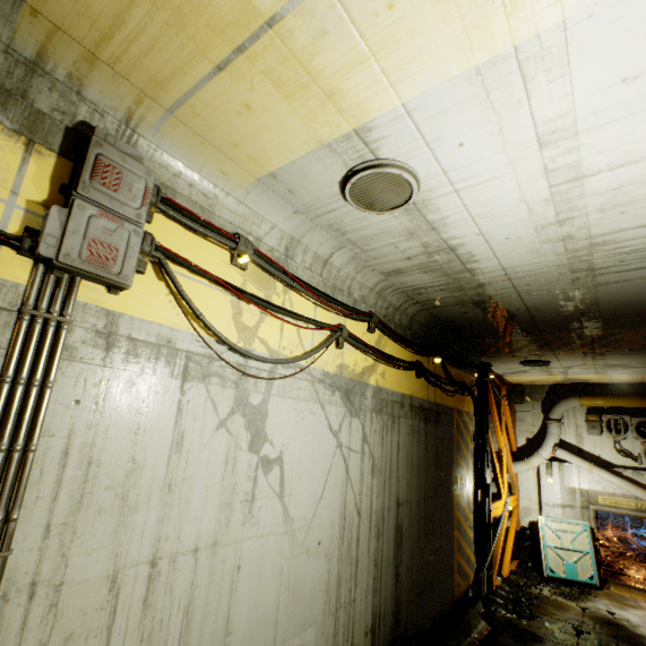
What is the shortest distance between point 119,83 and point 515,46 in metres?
3.01

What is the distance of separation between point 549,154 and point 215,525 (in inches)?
190

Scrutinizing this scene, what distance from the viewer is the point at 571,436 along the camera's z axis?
14289mm

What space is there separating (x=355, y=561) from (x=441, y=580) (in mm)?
3822

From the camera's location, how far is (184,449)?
3452mm

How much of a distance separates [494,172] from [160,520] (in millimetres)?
4593

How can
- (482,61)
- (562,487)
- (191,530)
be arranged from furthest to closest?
(562,487) > (191,530) > (482,61)

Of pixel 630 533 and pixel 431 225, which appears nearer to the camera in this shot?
pixel 431 225

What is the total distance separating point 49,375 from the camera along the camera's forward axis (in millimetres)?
2650

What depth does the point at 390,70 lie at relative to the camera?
2.77 m

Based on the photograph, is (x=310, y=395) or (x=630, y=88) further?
(x=310, y=395)

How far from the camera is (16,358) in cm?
252

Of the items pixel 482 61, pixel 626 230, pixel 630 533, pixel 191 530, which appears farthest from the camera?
pixel 630 533

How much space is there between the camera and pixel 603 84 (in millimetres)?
2734

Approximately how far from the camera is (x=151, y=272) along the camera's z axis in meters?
3.40

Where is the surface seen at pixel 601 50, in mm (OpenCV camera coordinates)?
(1866, -1822, 2514)

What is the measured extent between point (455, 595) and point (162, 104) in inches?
425

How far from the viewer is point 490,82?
279cm

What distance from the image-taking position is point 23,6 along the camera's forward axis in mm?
2533

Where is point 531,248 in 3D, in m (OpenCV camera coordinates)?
(2.83, -1.01, 4.99)

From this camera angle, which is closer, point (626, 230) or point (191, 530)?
point (191, 530)

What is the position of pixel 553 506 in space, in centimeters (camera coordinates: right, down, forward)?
(885, 705, 1365)

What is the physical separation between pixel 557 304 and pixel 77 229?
7.47m
